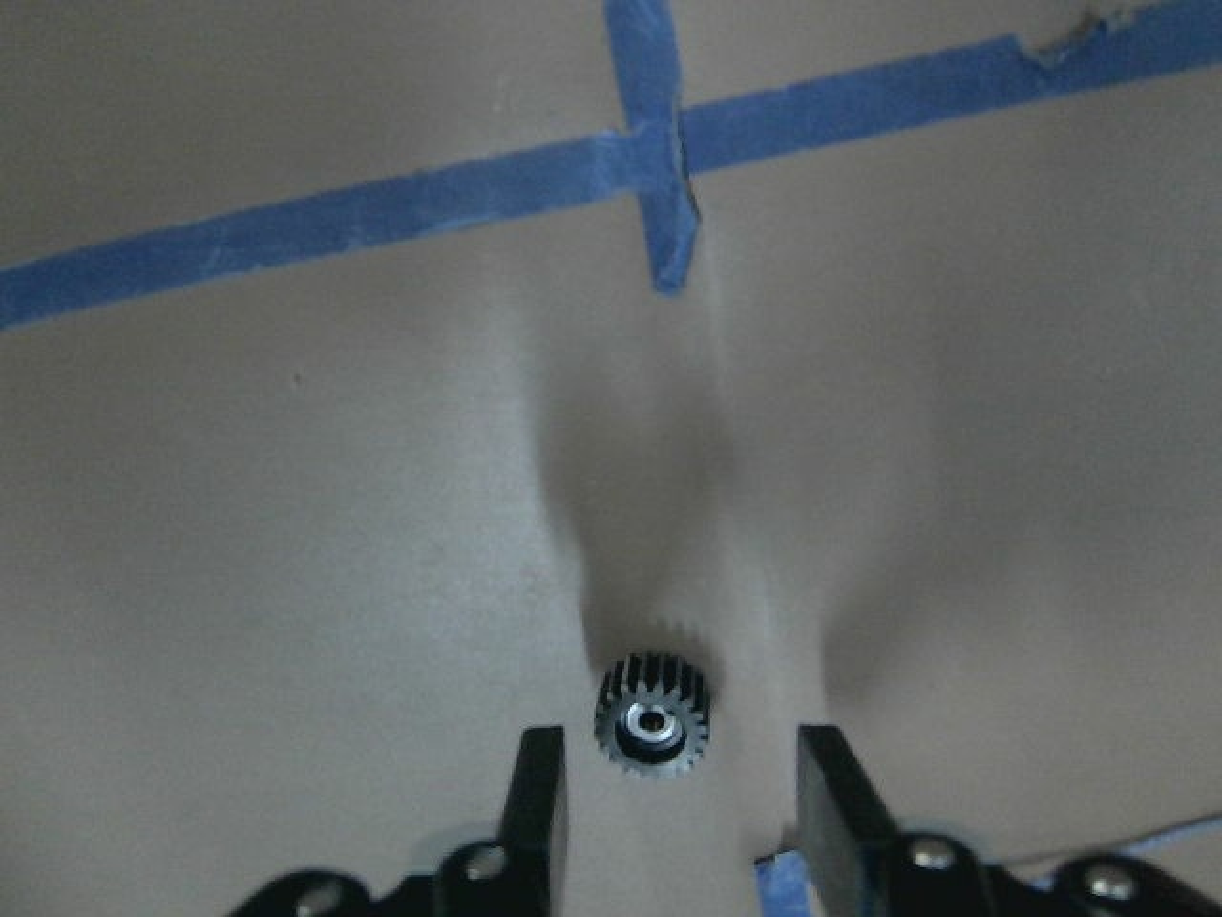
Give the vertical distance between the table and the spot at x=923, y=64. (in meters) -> 0.000 m
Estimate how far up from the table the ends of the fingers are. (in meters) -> 0.016 m
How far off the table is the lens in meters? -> 0.149 m
